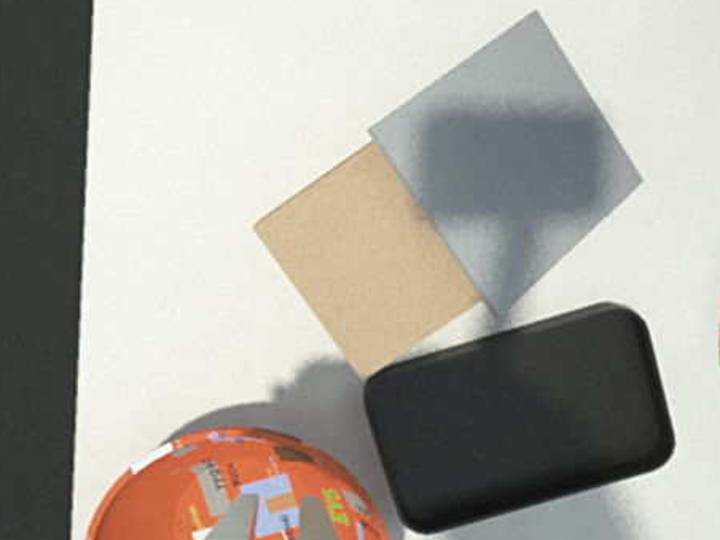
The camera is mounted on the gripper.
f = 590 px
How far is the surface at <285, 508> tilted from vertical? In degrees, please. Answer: 90°.
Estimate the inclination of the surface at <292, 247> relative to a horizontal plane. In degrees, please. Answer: 0°.
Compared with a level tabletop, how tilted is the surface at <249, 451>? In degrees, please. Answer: 38°.
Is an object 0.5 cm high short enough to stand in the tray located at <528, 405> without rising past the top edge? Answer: Yes.
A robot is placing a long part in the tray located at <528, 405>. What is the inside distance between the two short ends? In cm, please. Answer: 12.9 cm.
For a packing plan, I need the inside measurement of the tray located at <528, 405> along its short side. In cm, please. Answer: 7.7 cm.
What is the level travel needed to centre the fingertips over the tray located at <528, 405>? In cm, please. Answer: 10.8 cm.
